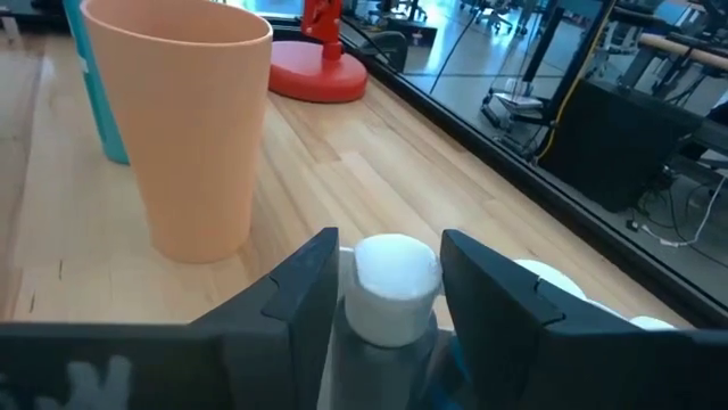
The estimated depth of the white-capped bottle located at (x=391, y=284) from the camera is 0.10 m.
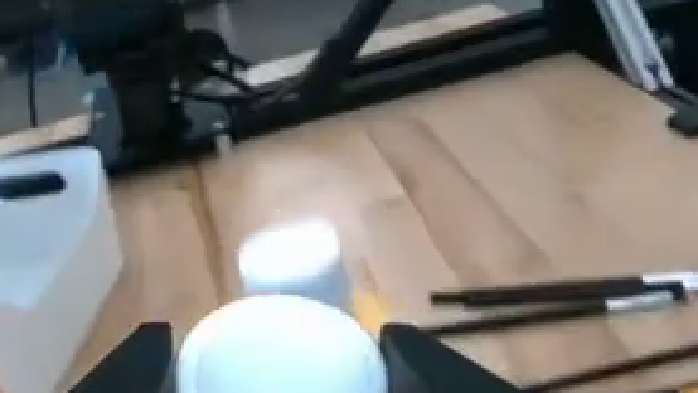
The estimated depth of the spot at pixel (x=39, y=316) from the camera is 0.42 m.
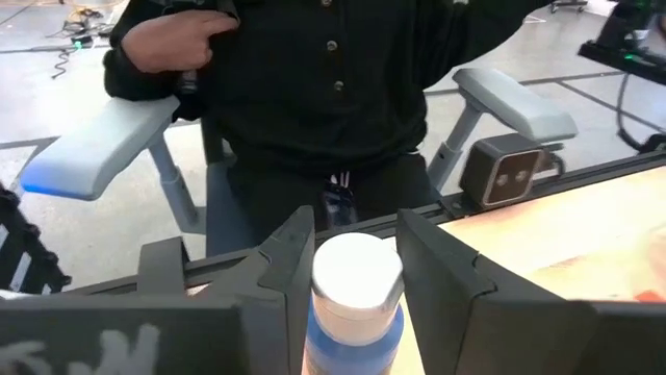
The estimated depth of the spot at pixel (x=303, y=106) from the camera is 0.54 m.
